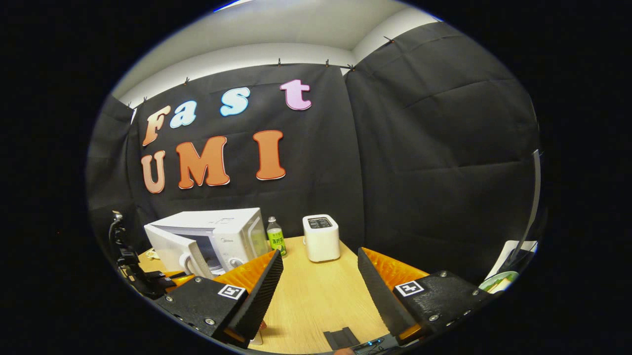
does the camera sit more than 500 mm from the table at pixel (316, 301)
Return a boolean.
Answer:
false
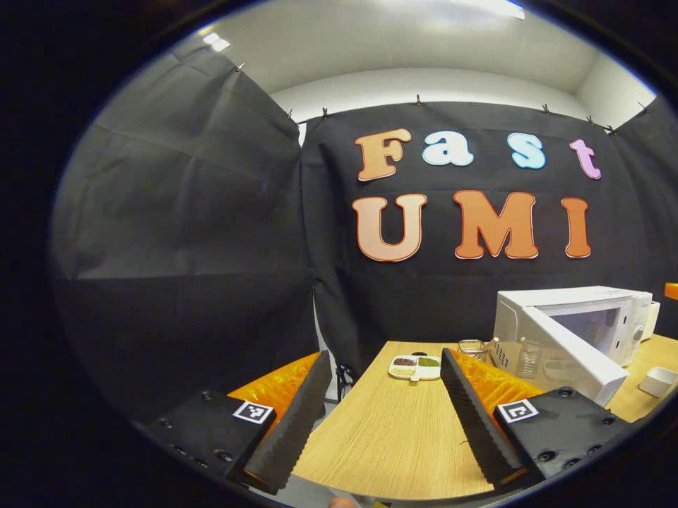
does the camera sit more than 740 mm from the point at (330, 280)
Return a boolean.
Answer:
true
